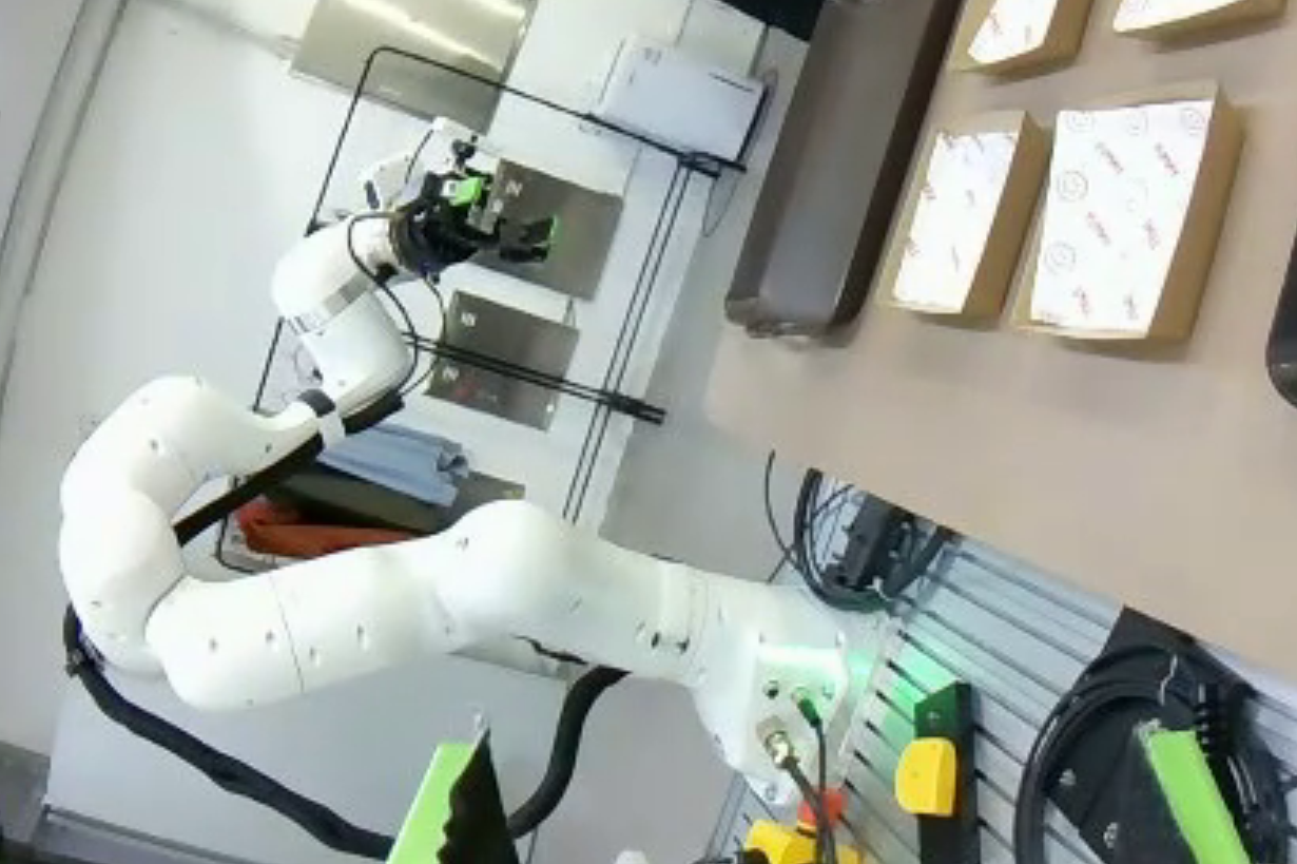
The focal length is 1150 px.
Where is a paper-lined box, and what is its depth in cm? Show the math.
Location: (969, 194)
Edge pixels: (934, 315), (997, 116)
Apparent span = sqrt((997 - 934)^2 + (315 - 116)^2) = 209 px
Actual span ≈ 14.5 cm
Depth = focal length * actual span / apparent span = 1150 * 14.5 / 209 = 79.8 cm
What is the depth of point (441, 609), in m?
0.93
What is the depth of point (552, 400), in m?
4.42
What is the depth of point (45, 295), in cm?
356.6
